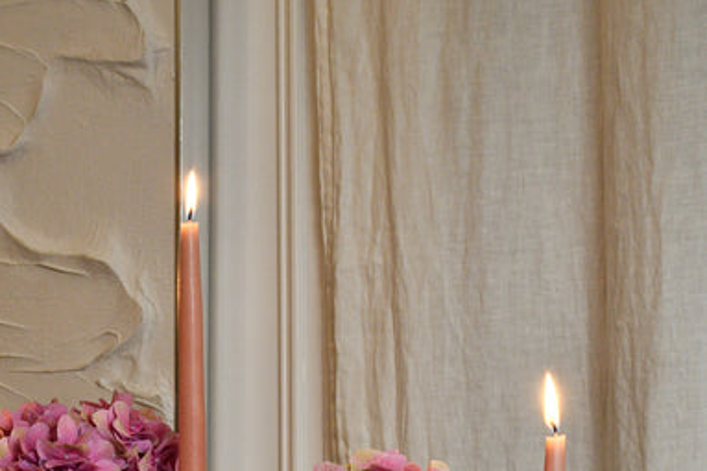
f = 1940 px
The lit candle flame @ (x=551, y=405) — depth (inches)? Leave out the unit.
51.4
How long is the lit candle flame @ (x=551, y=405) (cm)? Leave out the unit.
4.0
